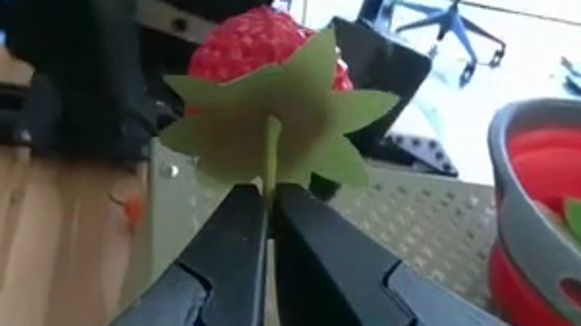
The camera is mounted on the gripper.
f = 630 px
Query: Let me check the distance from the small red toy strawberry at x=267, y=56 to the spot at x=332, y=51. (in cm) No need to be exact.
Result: About 1 centimeter.
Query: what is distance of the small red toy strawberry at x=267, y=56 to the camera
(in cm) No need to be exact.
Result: Roughly 11 centimeters.
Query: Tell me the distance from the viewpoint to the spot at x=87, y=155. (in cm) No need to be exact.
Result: I'd say 56 centimeters.
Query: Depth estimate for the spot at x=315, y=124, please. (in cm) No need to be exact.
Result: It's roughly 11 centimeters from the lens.
